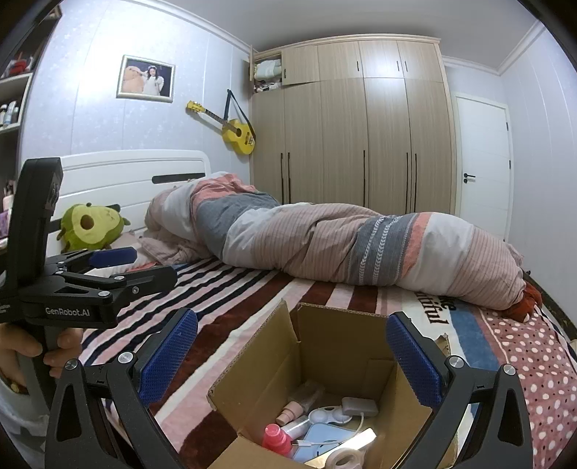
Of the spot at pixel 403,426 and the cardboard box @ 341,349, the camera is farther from the cardboard box @ 341,349.
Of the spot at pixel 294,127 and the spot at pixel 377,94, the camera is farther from the spot at pixel 294,127.
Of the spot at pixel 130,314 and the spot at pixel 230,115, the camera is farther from the spot at pixel 230,115.
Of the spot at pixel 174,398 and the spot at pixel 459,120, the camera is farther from the spot at pixel 459,120.
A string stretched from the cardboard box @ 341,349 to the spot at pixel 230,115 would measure 91.7 in.
